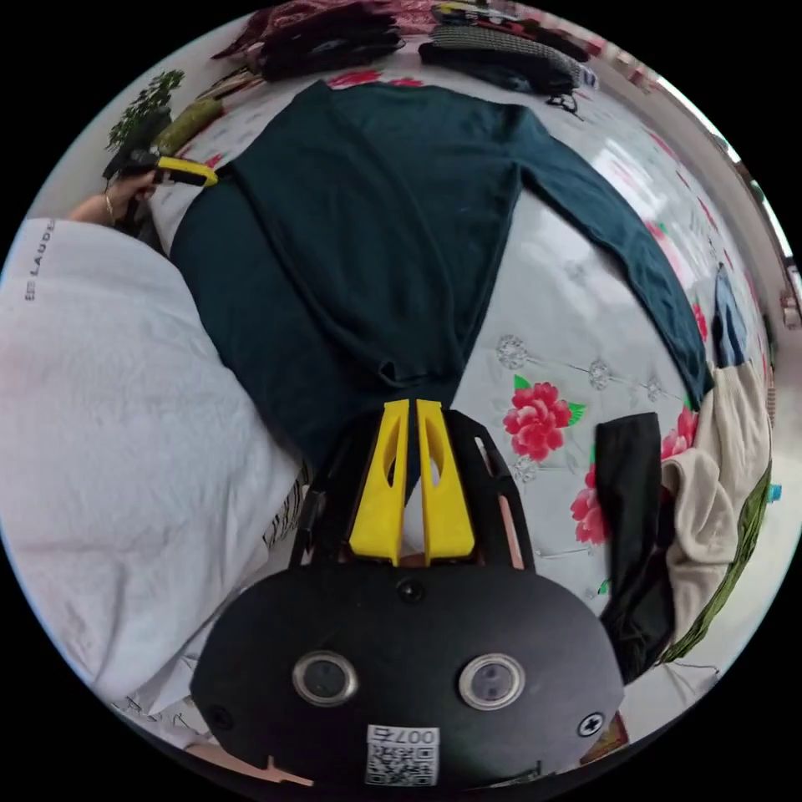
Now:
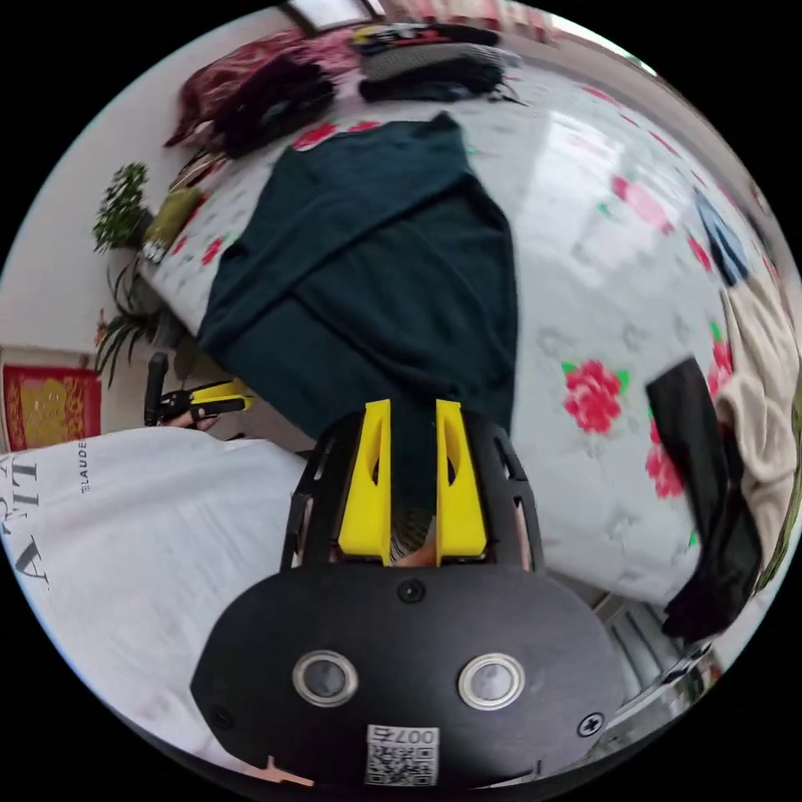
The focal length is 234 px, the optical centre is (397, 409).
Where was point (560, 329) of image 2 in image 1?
[525, 341]
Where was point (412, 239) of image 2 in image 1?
[401, 200]
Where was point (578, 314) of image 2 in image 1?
[550, 332]
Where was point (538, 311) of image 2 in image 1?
[508, 314]
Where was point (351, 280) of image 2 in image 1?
[322, 225]
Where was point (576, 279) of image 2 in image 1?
[562, 297]
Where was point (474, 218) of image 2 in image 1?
[476, 200]
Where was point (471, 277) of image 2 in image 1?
[448, 257]
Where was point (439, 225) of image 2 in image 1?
[435, 195]
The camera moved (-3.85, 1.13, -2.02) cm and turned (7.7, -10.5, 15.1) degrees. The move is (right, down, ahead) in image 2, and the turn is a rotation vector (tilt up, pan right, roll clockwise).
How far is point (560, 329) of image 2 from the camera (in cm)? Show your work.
Same point in image 1: (525, 341)
Lens distortion: too large to triangulate
Estimated depth ≈ 26.4 cm
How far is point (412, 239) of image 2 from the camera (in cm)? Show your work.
Same point in image 1: (401, 200)
Lens distortion: too large to triangulate
Estimated depth ≈ 30.1 cm
